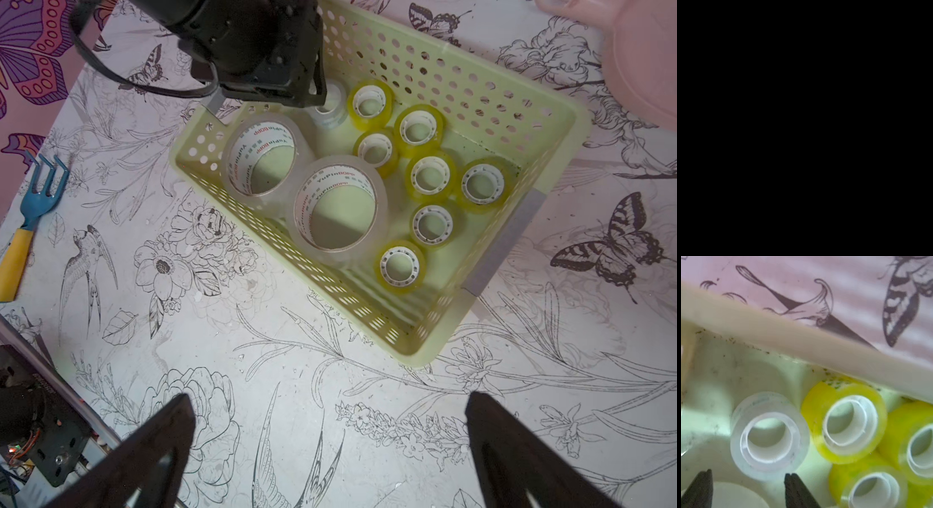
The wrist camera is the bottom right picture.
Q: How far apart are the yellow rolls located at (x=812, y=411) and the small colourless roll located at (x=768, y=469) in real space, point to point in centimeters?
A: approx 4.8 cm
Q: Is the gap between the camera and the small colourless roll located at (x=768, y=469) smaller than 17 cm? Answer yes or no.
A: Yes.
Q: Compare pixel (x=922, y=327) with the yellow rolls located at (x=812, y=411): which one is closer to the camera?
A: Pretty sure it's the yellow rolls located at (x=812, y=411).
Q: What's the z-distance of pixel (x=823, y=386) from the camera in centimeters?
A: Somewhere near 12.7 cm.
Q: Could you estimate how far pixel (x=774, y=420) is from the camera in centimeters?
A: Somewhere near 12.7 cm.
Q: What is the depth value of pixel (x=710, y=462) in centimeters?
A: About 11.7 cm.
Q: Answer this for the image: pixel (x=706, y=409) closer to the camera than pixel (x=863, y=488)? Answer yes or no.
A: Yes.
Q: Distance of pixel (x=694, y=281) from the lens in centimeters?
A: The depth is 9.1 cm.
